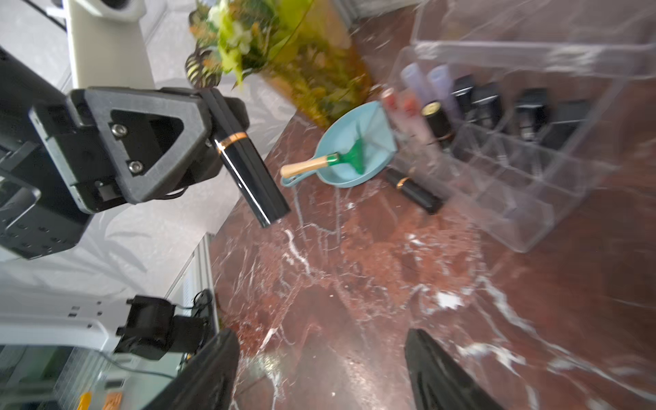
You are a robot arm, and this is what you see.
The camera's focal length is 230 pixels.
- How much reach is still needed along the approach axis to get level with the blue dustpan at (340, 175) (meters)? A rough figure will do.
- ~0.31 meters
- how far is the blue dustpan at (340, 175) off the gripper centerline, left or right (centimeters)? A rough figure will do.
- right 3 centimeters
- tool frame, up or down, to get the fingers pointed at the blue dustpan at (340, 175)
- down
